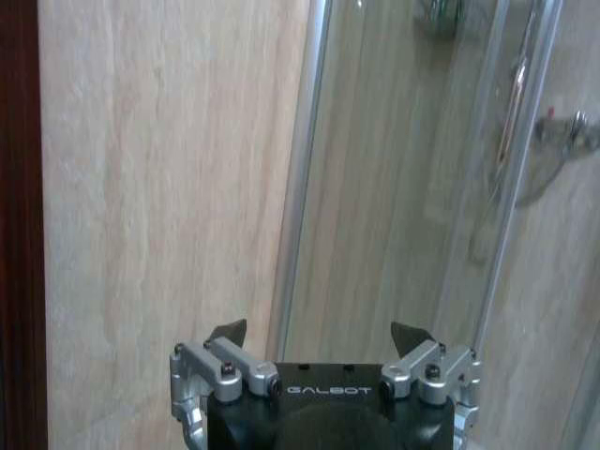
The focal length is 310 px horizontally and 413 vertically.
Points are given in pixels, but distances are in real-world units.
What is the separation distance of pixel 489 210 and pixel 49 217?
0.703 metres

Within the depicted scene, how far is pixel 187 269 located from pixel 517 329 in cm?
126.0

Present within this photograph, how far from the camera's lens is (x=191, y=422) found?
0.148m

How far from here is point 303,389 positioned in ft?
0.432

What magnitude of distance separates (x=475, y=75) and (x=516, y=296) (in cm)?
93.4

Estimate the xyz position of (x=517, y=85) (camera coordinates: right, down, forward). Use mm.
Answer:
(375, -187, 528)

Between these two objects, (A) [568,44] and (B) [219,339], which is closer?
(B) [219,339]

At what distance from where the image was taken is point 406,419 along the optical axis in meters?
0.116

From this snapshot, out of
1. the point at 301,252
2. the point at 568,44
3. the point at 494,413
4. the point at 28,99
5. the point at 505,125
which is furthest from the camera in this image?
the point at 494,413

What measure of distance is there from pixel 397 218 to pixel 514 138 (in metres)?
0.233

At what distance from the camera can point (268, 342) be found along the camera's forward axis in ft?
2.718

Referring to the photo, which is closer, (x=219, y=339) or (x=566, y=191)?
(x=219, y=339)

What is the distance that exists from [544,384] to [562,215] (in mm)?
492

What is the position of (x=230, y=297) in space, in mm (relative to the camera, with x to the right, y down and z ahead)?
(-167, 118, 702)

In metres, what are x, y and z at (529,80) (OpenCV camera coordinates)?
(0.392, -0.194, 0.525)

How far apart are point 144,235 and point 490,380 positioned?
1.371 meters

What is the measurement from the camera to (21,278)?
0.382 m

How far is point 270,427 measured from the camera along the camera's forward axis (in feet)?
0.384

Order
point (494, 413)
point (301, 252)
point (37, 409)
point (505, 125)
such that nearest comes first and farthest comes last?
1. point (37, 409)
2. point (505, 125)
3. point (301, 252)
4. point (494, 413)

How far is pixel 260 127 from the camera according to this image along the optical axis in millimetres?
660

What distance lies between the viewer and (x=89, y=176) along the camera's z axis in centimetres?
42.9

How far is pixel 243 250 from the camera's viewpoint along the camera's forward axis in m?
0.701

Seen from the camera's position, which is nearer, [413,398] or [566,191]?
[413,398]
